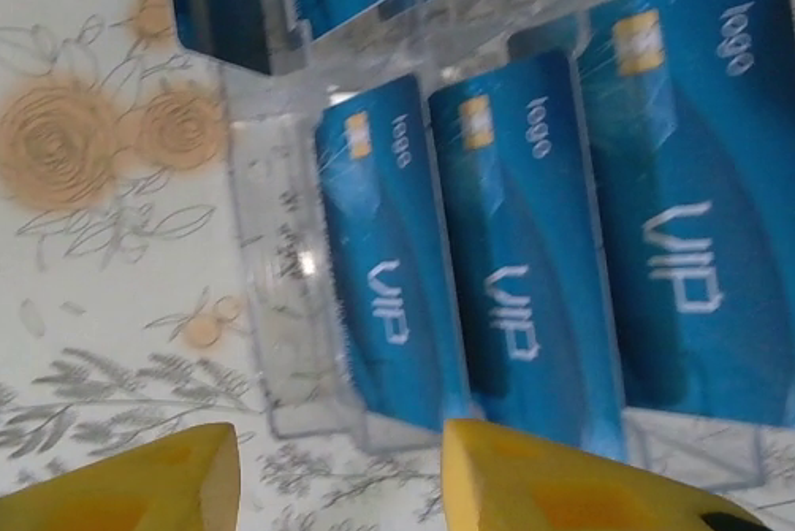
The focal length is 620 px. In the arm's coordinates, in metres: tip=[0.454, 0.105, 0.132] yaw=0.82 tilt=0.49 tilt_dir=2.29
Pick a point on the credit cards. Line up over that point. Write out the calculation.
Credit cards: at (520, 249)
Where the gripper would land: (320, 338)
Gap right in the image ≈ 0.043 m
Gap up in the image ≈ 0.029 m
Image right, in the arm's axes = (cos(yaw), sin(yaw)) = (cos(0.82), sin(0.82)) = (0.682, 0.731)
Image up, in the arm's axes = (-sin(yaw), cos(yaw)) = (-0.731, 0.682)
Move = gap right * image right + gap up * image up = 0.043 * (0.682, 0.731) + 0.029 * (-0.731, 0.682) = (0.008, 0.051) m
Target = tip + move = (0.454, 0.105) + (0.008, 0.051) = (0.462, 0.156) m
Length of the move = sqrt(0.008^2 + 0.051^2) = 0.052 m
Lined up to begin with (within 0.02 m)? 0.052 >= 0.02, so no
